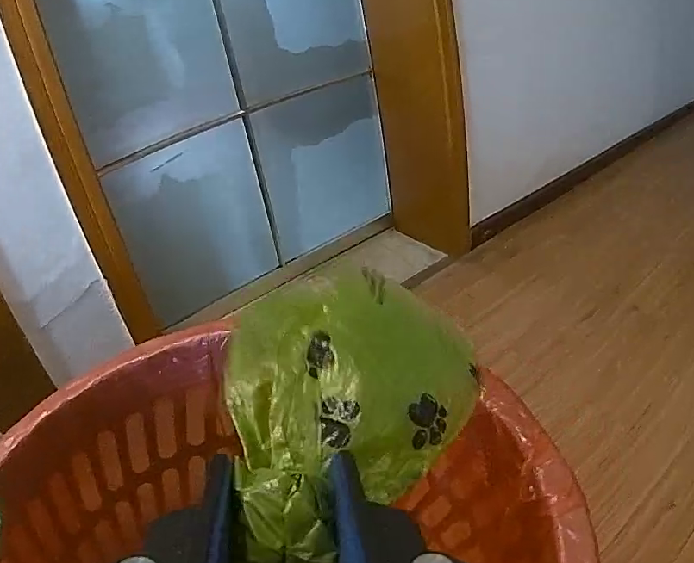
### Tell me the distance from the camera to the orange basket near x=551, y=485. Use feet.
0.6 ft

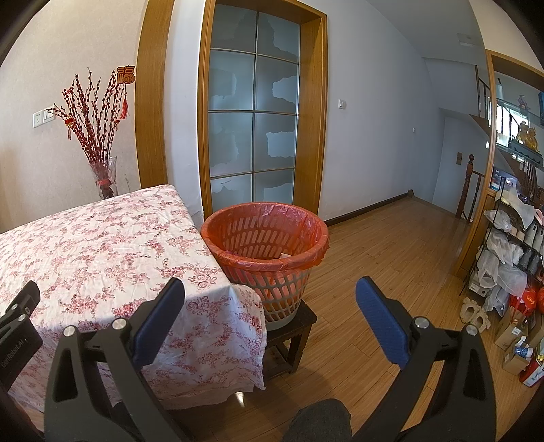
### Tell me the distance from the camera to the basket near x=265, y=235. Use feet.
2.0 ft

